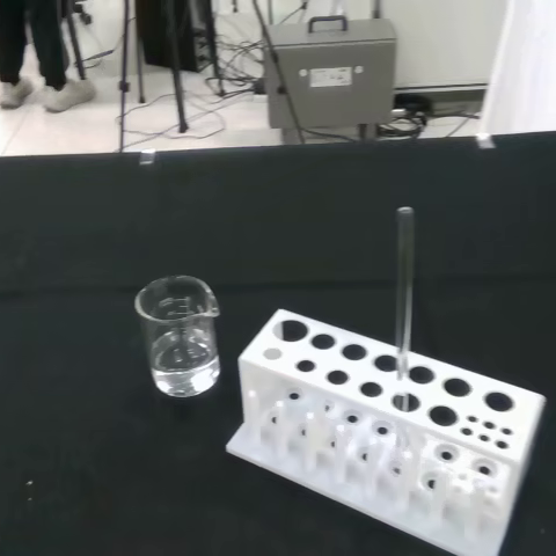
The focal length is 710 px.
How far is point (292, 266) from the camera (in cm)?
82.7
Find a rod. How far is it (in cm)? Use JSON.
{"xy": [402, 302], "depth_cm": 49.5}
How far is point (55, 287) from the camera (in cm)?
81.7
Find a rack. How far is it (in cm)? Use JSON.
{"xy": [385, 422], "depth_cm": 54.1}
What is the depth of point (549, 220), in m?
0.878
